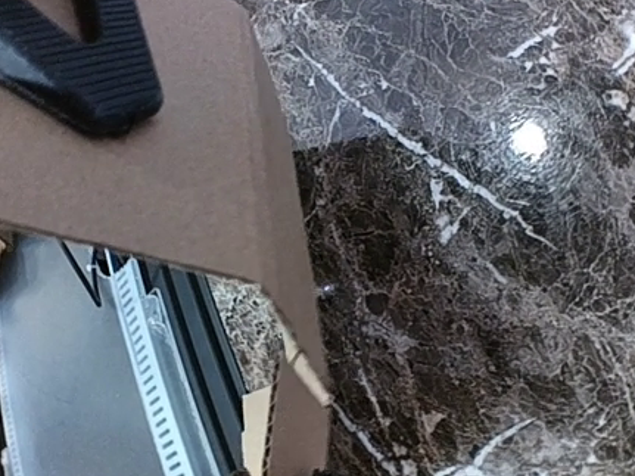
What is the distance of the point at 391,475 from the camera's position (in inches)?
11.60

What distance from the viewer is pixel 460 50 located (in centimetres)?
32.9

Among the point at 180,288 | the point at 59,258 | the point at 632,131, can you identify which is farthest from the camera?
the point at 59,258

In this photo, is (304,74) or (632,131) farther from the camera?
(304,74)

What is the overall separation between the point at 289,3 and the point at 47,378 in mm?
532

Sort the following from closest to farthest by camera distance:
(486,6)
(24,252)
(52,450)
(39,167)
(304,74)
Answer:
(39,167) → (486,6) → (304,74) → (52,450) → (24,252)

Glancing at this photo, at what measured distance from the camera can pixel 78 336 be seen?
53.7cm

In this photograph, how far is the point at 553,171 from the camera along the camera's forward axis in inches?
10.90

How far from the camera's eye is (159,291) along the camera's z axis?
18.12 inches

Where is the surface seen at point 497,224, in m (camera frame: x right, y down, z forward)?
(0.109, -0.008, 0.292)

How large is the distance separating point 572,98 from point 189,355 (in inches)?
14.08

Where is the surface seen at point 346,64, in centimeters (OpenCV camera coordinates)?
(2.5, -13.9, 38.8)

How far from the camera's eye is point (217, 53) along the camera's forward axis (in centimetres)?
9.7

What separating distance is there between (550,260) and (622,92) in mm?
112

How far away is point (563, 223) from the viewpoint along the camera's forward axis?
26.8 cm

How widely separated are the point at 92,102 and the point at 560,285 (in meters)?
0.264

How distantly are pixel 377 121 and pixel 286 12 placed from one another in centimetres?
17.0

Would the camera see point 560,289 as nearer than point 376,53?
Yes

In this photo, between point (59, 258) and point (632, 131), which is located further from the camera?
point (59, 258)

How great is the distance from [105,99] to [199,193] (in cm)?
2.1

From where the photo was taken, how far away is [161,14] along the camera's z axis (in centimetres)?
9.7

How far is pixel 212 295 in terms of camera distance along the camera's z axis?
1.377 ft

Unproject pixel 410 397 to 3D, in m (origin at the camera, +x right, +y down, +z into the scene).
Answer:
(0.059, 0.099, 0.301)
